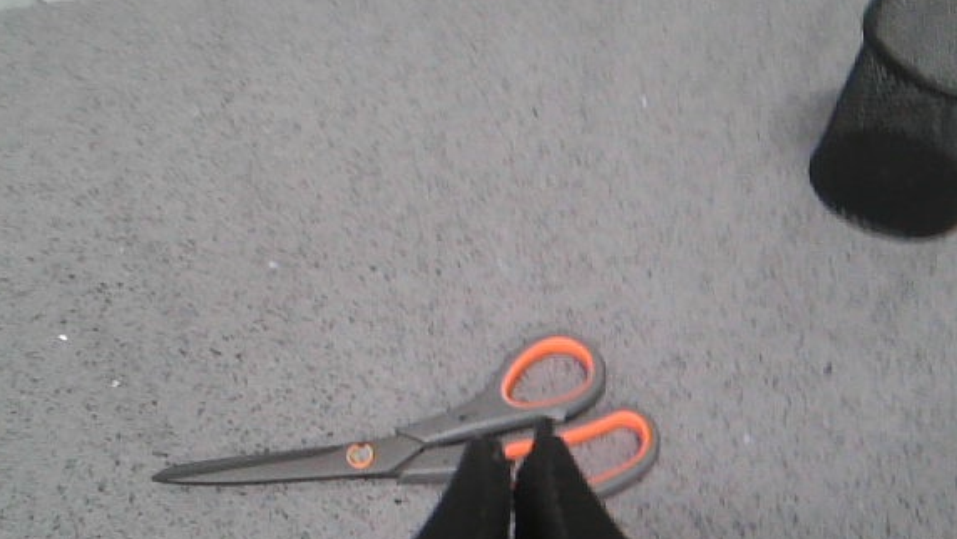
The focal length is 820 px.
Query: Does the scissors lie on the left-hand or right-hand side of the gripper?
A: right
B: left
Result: B: left
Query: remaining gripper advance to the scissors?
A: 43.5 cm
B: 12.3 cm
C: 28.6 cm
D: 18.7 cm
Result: D: 18.7 cm
